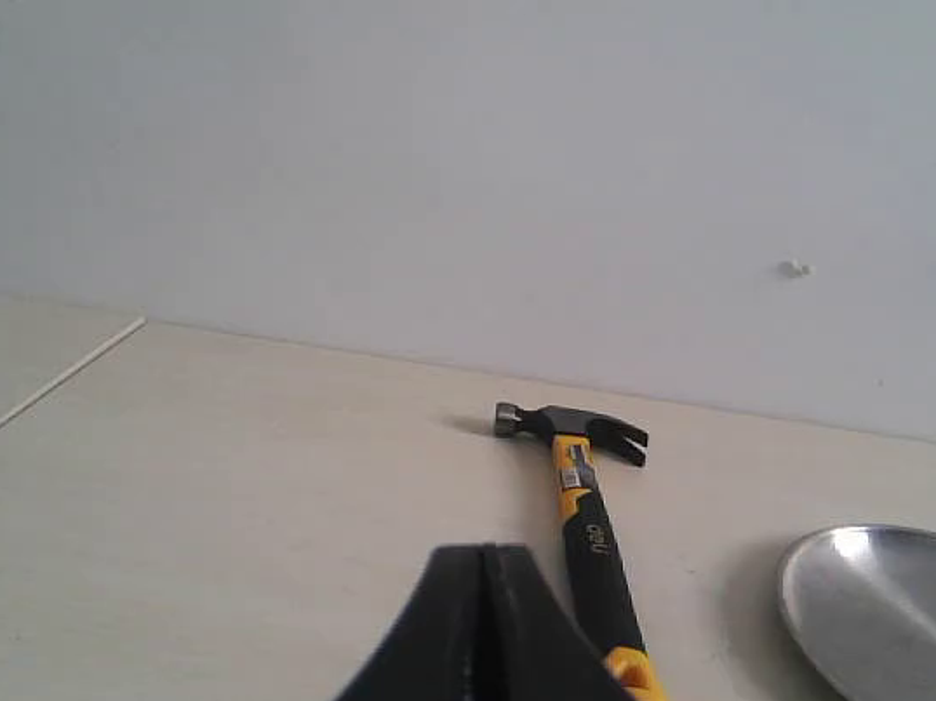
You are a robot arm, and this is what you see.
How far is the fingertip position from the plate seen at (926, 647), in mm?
420
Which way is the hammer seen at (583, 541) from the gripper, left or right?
right
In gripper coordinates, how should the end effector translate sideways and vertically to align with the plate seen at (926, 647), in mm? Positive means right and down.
(232, 218)
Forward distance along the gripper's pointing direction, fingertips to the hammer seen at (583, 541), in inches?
11.9
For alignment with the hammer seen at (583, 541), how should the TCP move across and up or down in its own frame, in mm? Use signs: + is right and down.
(55, 174)
